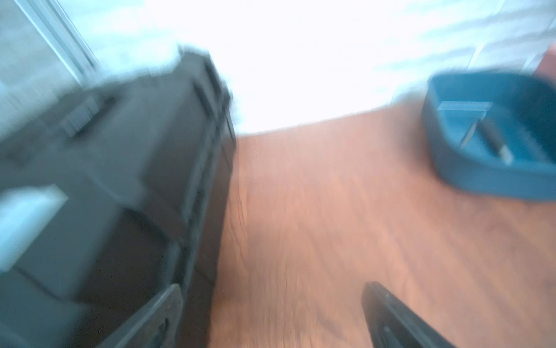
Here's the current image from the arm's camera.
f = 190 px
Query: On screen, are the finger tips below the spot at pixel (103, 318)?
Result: No.
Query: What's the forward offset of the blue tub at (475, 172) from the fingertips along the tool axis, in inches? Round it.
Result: Approx. 6 inches.
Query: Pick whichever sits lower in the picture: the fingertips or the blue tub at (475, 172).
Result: In the picture, the fingertips appear lower than the blue tub at (475, 172).
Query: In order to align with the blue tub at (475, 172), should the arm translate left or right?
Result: My answer: right.
